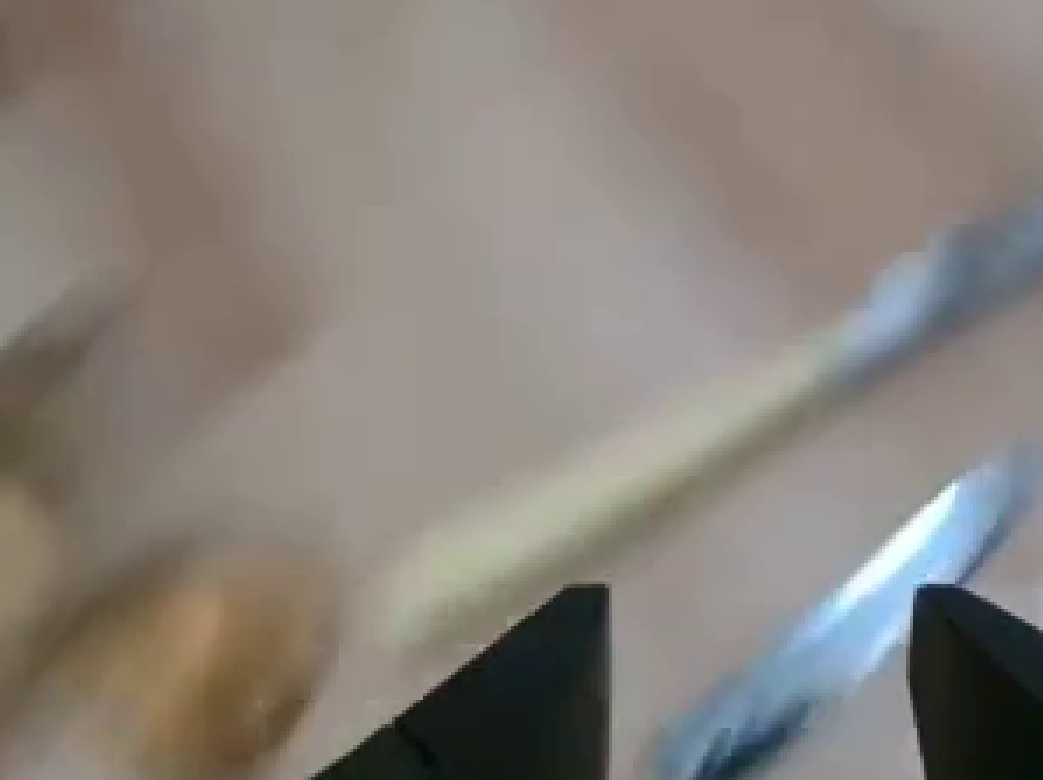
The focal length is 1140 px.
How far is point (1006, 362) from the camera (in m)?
0.246
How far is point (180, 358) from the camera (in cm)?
29.0
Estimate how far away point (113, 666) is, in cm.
24.9
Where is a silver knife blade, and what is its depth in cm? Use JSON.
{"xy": [743, 725], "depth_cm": 22.6}
